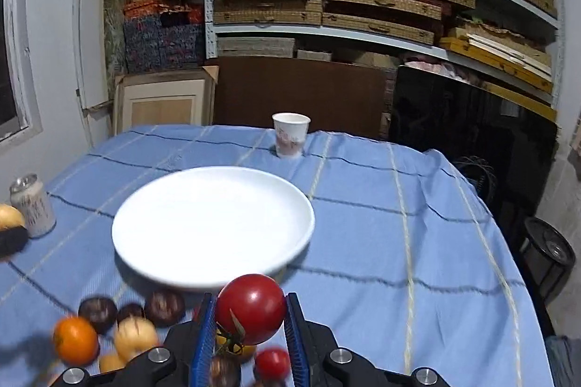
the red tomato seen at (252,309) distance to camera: 10.8 centimeters
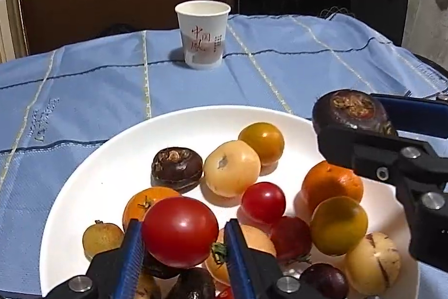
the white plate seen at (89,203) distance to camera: 21.2 centimeters
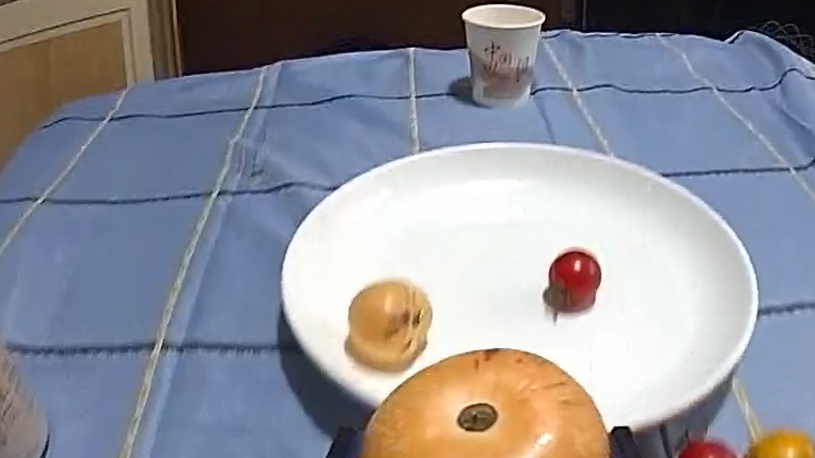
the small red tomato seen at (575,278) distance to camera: 34.9 centimeters
